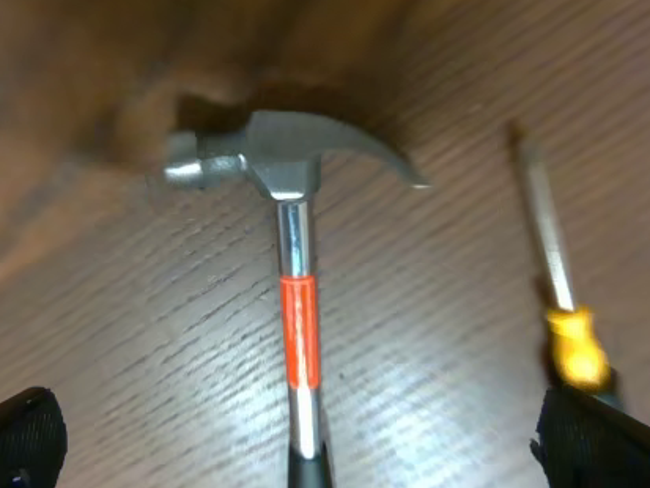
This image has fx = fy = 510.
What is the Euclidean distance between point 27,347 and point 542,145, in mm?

approx. 163 mm

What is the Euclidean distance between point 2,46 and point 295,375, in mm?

approx. 120 mm

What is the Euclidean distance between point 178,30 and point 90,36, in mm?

approx. 23 mm

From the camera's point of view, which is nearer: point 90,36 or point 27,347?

point 90,36

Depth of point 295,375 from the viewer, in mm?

approx. 149 mm

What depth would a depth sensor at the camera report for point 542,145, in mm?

approx. 144 mm

